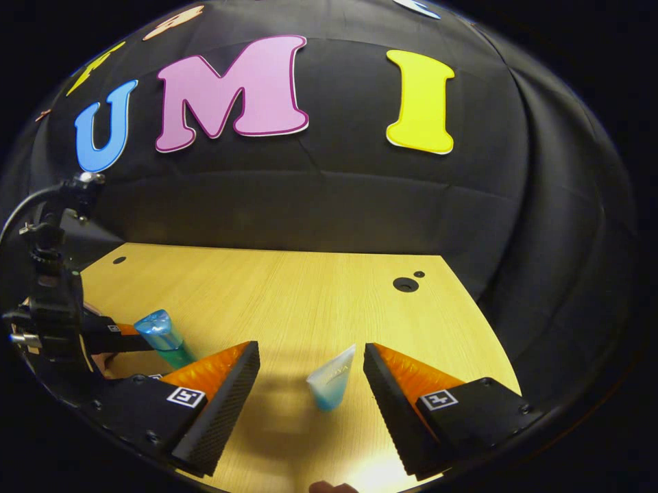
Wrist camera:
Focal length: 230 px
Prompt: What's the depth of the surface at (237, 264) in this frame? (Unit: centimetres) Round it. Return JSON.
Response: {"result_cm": 49}

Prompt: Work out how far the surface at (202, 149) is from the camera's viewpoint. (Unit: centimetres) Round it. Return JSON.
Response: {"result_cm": 38}

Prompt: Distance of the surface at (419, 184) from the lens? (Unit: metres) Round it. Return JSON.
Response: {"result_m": 0.44}

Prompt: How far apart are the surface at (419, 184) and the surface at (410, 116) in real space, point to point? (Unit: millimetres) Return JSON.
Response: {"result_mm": 173}

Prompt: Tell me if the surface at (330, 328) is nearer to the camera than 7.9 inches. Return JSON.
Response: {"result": false}

